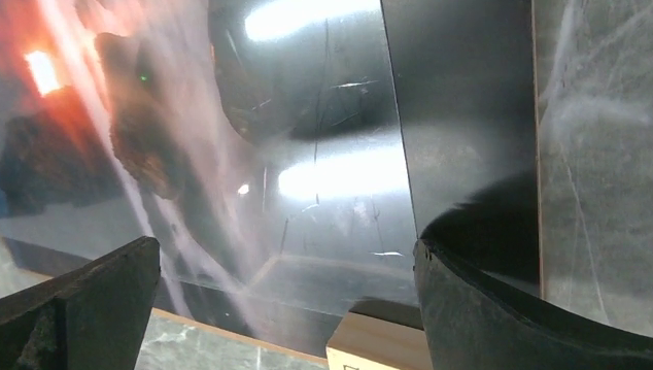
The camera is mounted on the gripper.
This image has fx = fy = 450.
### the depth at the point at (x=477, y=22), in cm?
It's about 11.3 cm away.

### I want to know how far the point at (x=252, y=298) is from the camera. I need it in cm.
Somewhere near 21.5 cm.

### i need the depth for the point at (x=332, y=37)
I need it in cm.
It's about 13.3 cm away.

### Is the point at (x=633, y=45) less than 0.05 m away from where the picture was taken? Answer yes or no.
No

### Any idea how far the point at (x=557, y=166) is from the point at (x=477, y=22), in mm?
43 mm

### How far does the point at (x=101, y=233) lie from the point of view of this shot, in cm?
Maybe 26.2 cm.

